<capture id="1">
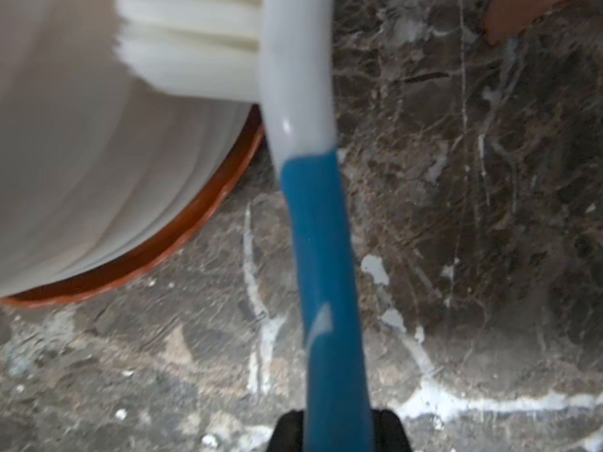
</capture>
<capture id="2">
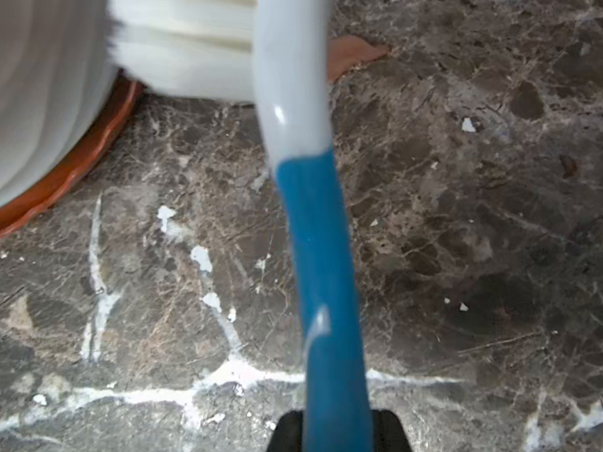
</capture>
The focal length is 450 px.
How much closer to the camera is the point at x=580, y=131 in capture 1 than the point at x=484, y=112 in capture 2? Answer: 48 mm.
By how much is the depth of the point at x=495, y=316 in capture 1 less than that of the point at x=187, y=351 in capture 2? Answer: 49 mm.
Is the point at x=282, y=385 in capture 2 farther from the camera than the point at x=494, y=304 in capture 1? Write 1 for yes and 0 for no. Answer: 1
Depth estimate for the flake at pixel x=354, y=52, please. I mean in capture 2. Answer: 208 mm.
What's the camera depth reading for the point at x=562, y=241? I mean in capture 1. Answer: 161 mm.
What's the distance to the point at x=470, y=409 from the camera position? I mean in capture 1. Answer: 173 mm.
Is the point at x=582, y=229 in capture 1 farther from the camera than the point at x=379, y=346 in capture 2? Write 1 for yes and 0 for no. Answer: 0
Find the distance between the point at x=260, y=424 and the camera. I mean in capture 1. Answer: 190 mm.
